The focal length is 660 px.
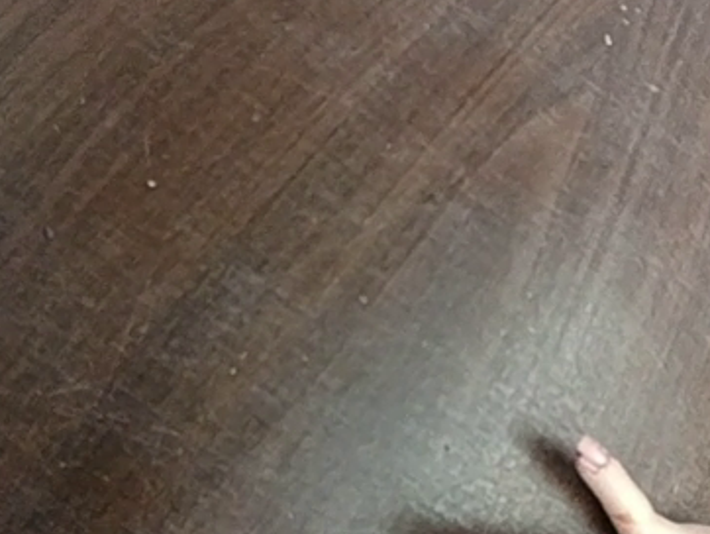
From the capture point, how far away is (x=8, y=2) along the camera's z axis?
156mm

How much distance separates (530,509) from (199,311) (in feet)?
0.355

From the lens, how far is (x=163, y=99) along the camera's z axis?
0.543ft

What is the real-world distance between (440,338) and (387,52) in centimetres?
8.6

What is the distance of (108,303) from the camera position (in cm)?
15.1

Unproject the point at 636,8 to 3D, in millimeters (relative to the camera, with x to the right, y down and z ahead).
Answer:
(109, -106, 235)

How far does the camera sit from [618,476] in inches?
6.73

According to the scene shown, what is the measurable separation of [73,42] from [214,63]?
1.54 inches

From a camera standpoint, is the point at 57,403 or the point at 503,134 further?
the point at 503,134

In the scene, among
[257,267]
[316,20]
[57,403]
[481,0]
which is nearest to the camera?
[57,403]

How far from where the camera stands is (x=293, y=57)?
0.180 m

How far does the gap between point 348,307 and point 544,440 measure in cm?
7.1

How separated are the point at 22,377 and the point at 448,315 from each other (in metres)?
0.112

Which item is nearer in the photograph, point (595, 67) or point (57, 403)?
point (57, 403)

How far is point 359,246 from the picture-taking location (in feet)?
0.576

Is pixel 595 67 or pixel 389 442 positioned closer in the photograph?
pixel 389 442

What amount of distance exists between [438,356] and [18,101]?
0.428 ft

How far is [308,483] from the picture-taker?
0.518 ft

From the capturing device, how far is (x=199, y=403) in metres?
0.153

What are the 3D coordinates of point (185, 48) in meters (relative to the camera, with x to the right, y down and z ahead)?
(-0.046, -0.060, 0.170)

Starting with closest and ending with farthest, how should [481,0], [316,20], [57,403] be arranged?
[57,403] < [316,20] < [481,0]

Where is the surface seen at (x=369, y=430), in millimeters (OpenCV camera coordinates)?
(4, 42, 166)

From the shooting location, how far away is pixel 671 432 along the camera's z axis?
20.0 centimetres
